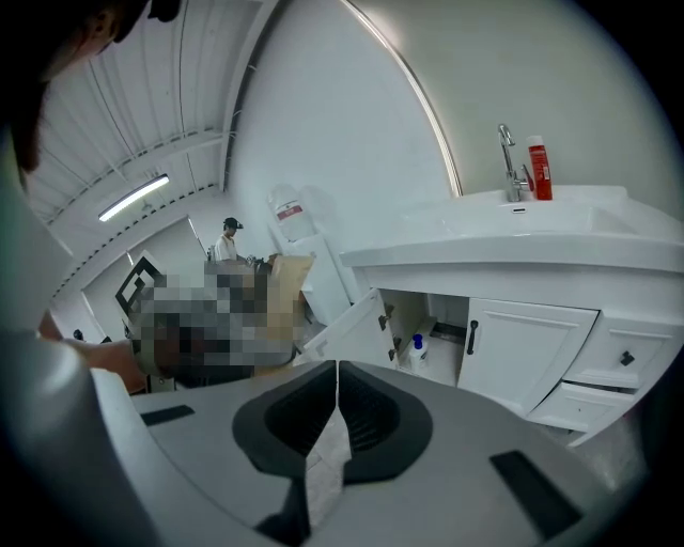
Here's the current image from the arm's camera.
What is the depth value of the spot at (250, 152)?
Approx. 153.2 centimetres

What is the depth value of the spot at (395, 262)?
Approx. 36.9 centimetres

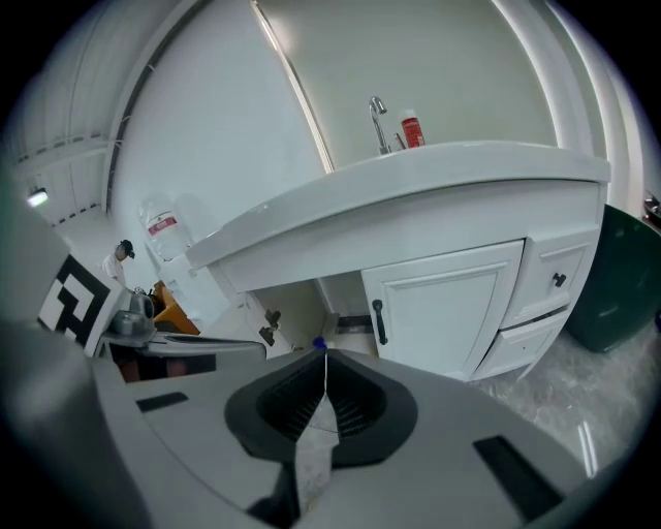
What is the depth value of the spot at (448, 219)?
Approx. 17.4 centimetres

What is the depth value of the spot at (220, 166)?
Approx. 65.8 centimetres

